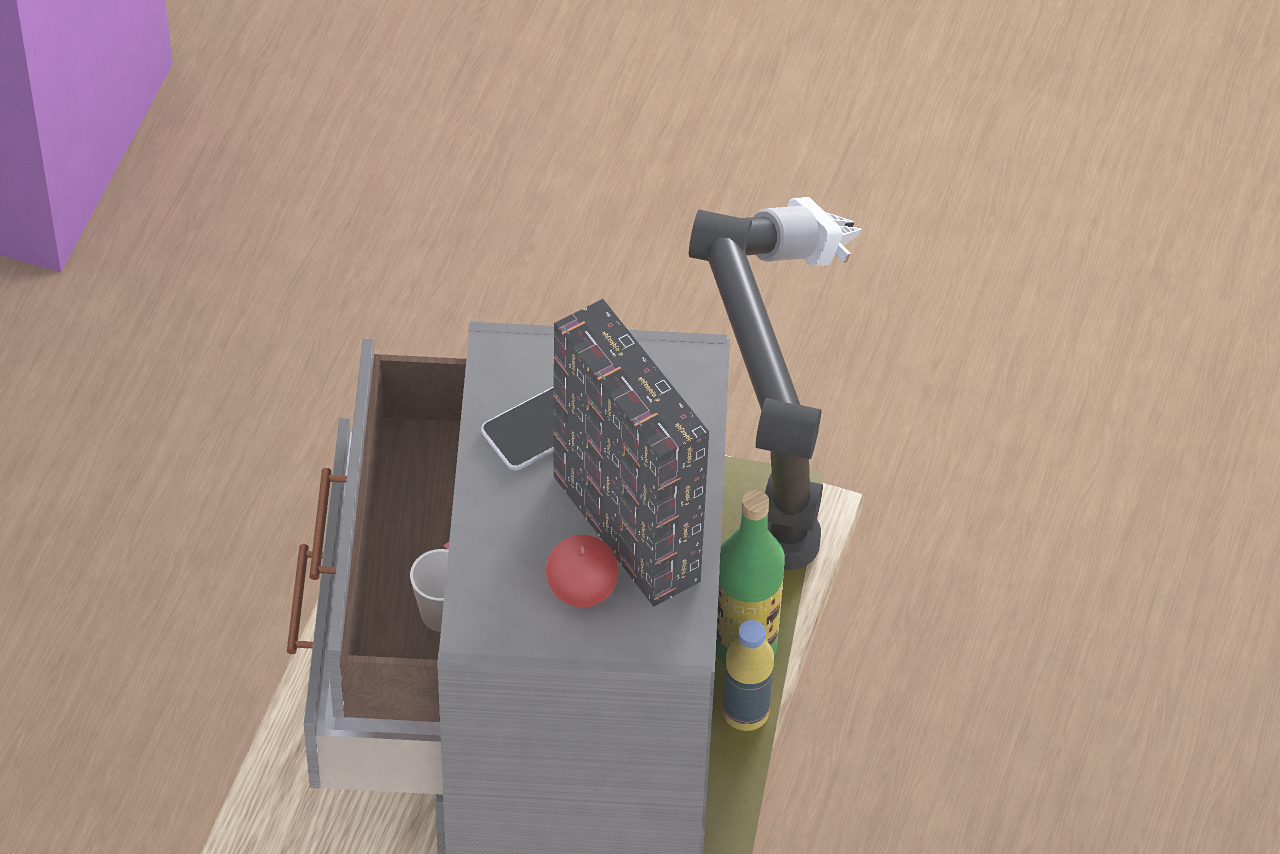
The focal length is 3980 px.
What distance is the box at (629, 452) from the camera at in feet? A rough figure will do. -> 13
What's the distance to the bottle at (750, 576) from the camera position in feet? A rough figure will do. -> 15
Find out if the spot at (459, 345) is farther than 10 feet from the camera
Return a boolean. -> true
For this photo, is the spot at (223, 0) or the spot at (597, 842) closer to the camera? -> spot at (597, 842)
